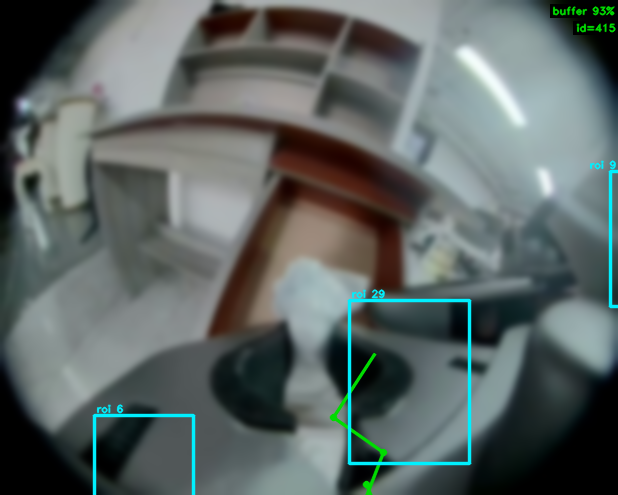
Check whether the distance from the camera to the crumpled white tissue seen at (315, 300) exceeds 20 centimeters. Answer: nope
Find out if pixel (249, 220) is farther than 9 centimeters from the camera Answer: yep
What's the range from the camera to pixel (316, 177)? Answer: 16.0 centimeters
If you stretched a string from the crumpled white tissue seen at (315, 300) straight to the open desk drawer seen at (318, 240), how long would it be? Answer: 12.8 centimeters
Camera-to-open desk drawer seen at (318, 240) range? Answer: 21.2 centimeters
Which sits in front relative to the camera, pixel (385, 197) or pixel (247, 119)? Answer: pixel (247, 119)
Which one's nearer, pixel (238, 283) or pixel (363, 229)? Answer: pixel (238, 283)
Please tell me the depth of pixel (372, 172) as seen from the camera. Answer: 16.5 centimeters
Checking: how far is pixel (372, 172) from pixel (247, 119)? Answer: 15.5 centimeters
